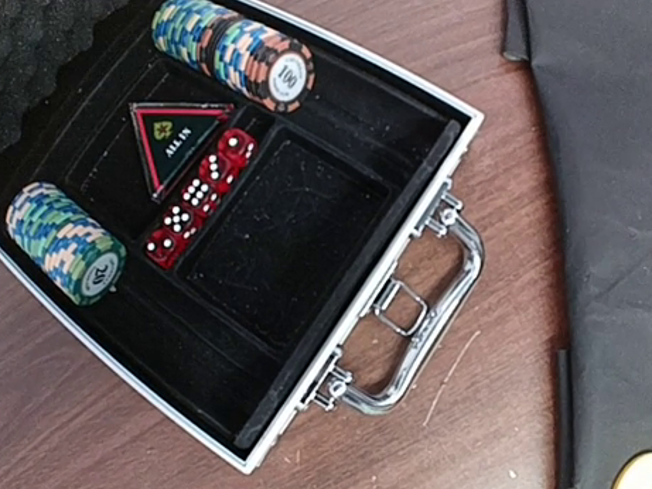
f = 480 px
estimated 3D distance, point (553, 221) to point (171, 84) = 23.8 centimetres.
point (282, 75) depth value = 24.2 centimetres.
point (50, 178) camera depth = 24.5 centimetres.
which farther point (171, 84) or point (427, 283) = Point (171, 84).
